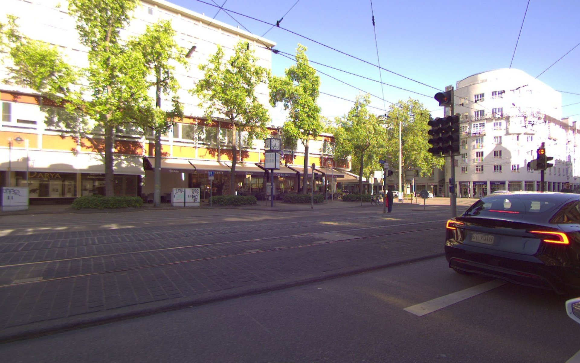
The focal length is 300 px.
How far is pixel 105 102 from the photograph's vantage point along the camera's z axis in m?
17.8

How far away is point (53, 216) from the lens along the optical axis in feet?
50.5

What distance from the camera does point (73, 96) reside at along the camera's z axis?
62.7 feet

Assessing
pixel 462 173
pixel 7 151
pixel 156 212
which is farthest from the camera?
pixel 462 173

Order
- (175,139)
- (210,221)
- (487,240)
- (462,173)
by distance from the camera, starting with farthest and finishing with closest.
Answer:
(462,173)
(175,139)
(210,221)
(487,240)

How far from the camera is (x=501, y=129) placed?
5945 cm

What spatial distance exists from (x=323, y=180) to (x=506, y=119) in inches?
1750

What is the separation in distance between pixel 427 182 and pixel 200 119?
2640 inches

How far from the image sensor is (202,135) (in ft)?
113

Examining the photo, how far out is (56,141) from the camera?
22.1 m

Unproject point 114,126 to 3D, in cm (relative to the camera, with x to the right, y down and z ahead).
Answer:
(-1462, -450, 2445)

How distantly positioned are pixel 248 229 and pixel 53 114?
70.0 feet

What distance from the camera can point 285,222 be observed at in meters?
11.6

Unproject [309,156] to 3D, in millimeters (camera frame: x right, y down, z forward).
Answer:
(2097, -3121, 36154)

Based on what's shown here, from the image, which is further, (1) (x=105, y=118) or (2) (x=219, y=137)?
(2) (x=219, y=137)

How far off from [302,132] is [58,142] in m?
19.9

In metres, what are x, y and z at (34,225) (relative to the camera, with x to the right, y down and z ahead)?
(-9.94, 1.56, 11.47)

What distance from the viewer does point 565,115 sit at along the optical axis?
235ft

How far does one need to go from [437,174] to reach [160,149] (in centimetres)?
6966

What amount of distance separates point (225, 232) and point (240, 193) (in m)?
18.8

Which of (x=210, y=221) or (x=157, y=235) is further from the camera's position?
(x=210, y=221)

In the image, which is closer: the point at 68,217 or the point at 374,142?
the point at 68,217

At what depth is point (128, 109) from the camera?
67.2 ft
